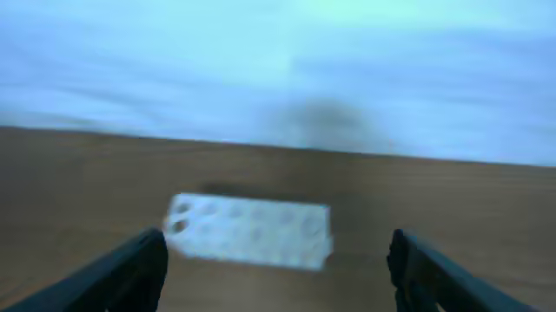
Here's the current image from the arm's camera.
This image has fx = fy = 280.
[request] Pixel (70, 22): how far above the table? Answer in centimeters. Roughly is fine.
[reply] 21
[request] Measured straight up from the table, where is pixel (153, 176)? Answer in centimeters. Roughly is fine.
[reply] 0
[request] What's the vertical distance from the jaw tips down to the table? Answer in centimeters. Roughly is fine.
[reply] 29
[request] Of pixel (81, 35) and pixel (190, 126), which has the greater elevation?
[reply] pixel (81, 35)
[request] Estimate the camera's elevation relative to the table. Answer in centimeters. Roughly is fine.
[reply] 38
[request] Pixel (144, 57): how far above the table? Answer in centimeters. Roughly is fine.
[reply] 17
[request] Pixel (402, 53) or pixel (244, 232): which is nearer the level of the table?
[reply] pixel (244, 232)
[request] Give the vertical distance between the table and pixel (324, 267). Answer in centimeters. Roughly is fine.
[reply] 0
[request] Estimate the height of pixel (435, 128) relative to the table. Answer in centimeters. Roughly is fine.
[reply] 7
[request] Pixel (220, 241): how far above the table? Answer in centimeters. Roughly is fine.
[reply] 9
